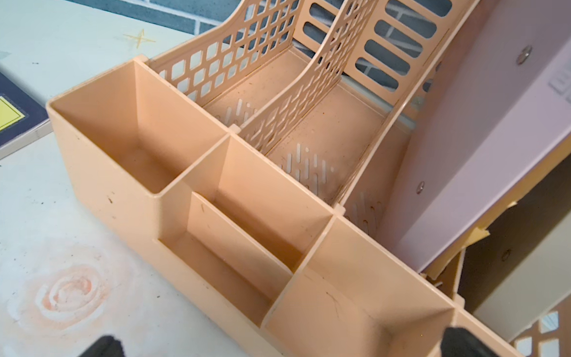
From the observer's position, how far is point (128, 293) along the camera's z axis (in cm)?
22.8

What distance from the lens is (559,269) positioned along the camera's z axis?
16.5 cm

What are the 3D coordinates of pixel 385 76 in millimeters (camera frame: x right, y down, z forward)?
(129, -124, 426)

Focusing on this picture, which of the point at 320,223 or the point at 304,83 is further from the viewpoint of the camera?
the point at 304,83

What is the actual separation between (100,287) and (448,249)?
0.219m

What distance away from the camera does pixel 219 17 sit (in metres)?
0.415

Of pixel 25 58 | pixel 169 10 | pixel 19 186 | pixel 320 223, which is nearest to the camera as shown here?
pixel 320 223

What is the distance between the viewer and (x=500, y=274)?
19.8 centimetres

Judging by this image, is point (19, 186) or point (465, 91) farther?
point (19, 186)

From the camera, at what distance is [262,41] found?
373 mm

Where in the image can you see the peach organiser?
(206, 181)

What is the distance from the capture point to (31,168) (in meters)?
0.249

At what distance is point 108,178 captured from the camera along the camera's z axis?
0.186 m

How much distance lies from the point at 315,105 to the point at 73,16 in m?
0.294

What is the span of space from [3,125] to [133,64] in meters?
0.126

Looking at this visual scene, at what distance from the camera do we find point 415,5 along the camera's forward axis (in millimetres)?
350

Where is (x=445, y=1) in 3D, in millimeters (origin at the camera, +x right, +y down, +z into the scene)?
(176, -183, 360)

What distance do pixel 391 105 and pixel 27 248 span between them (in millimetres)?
410
